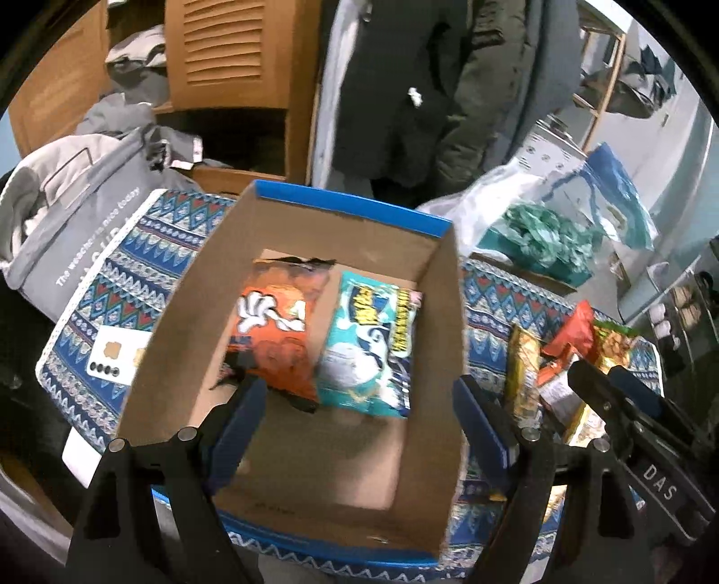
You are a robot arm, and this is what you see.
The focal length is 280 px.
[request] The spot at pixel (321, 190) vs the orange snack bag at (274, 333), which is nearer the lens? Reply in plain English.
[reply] The orange snack bag at (274, 333) is the nearer one.
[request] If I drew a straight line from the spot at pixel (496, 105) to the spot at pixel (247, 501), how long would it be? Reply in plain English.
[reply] Estimated: 63.9 cm.
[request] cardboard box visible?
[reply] Yes.
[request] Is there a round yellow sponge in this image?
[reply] No.
